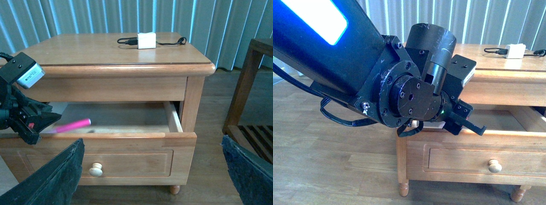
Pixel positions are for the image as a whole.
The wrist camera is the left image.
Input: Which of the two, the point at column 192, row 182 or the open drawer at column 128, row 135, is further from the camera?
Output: The point at column 192, row 182.
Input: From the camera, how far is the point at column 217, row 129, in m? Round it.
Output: 0.92 m.
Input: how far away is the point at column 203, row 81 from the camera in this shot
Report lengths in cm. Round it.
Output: 36 cm.
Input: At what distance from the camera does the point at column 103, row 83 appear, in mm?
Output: 367 mm.
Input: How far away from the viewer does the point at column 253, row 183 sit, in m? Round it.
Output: 0.08 m.
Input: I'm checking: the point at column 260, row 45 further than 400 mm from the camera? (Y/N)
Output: Y.
